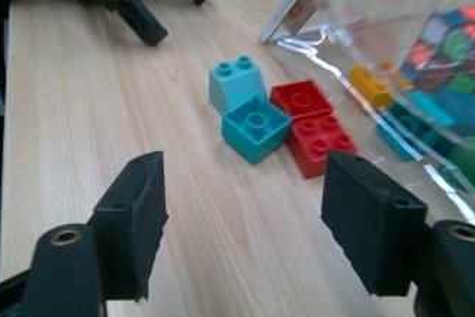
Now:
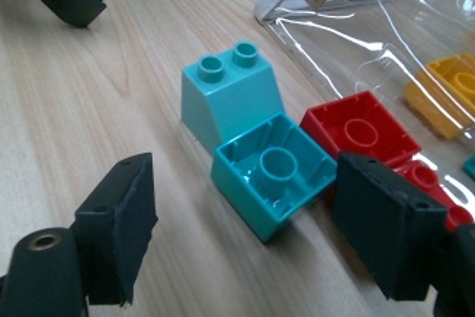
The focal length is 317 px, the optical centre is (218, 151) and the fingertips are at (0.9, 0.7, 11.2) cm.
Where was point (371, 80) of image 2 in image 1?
[326, 81]
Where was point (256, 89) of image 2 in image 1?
[249, 80]
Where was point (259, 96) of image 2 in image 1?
[251, 84]
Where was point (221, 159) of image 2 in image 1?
[225, 120]
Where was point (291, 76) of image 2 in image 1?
[276, 75]
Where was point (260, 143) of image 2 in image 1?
[248, 110]
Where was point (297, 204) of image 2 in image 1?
[266, 137]
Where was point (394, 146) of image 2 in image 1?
[319, 107]
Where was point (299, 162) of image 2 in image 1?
[267, 118]
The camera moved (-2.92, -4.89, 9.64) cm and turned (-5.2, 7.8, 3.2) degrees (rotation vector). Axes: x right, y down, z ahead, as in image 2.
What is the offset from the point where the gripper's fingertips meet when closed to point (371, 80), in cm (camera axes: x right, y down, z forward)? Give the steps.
Same point in image 1: (326, 81)
Lens distortion: small
Corrected for the turn = (326, 81) rotated by (5.2, -7.8, -3.2) degrees = (277, 48)
Shift in x = 277 - 371 = -94 px
Pixels from centre = 277 - 218 = 59 px
Depth = (focal length * move right - pixels from centre * move ahead) / shift = (317 * (-2.92) - 59 * 9.64) / (-94) = (-925.64 - 568.76) / (-94) = -1494.4 / (-94) = 15.9 cm
Right of the camera = (x - centre x) * depth / focal length = (371 - 218) * 15.9 / 317 = 7.7 cm
Down from the camera = (y - centre y) * depth / focal length = (80 - 151) * 15.9 / 317 = -3.6 cm
Offset = (right, down, depth) - fingertips = (7.7, -3.6, 15.9) - (0.9, 0.7, 11.2) = (6.8, -4.3, 4.7) cm
Between the fingers? no
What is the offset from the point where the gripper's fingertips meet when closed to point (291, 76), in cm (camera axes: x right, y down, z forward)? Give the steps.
Same point in image 1: (276, 75)
Lens distortion: small
Corrected for the turn = (276, 75) rotated by (5.2, -7.8, -3.2) degrees = (228, 43)
Shift in x = 228 - 291 = -63 px
Pixels from centre = 228 - 218 = 10 px
Depth = (focal length * move right - pixels from centre * move ahead) / shift = (317 * (-2.92) - 10 * 9.64) / (-63) = (-925.64 - 96.4) / (-63) = -1022.04 / (-63) = 16.2 cm
Right of the camera = (x - centre x) * depth / focal length = (291 - 218) * 16.2 / 317 = 3.7 cm
Down from the camera = (y - centre y) * depth / focal length = (76 - 151) * 16.2 / 317 = -3.8 cm
Offset = (right, down, depth) - fingertips = (3.7, -3.8, 16.2) - (0.9, 0.7, 11.2) = (2.8, -4.5, 5.0) cm
Between the fingers? no
